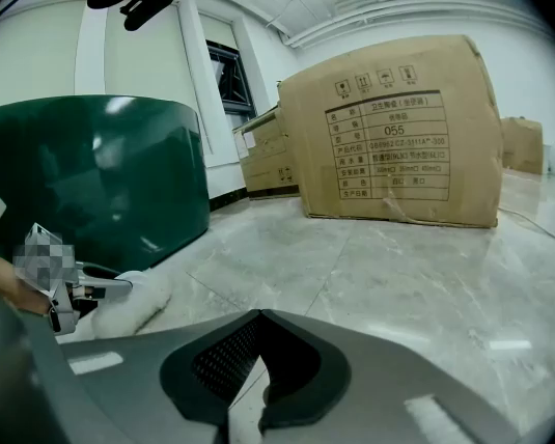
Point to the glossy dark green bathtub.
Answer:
[89,171]

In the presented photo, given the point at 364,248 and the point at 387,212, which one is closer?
the point at 364,248

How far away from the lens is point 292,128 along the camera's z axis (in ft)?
1.40

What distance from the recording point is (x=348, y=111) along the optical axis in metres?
0.33

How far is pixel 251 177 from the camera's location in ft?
3.54

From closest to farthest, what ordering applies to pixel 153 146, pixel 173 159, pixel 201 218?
pixel 153 146 → pixel 173 159 → pixel 201 218

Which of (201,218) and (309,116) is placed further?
(201,218)

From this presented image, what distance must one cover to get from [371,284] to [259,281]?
0.608 feet

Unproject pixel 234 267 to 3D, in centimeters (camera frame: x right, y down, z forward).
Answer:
(-9.5, 10.1, 33.2)

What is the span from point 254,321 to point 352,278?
0.641 ft

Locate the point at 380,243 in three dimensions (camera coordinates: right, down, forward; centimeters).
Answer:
(21.6, 4.1, 30.0)

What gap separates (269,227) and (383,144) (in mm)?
398

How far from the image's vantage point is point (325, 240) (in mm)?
367

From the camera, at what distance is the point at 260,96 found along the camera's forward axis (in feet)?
5.40

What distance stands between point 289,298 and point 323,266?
92mm

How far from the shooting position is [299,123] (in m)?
0.41

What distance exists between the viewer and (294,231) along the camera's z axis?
451mm

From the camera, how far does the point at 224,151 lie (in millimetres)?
1212
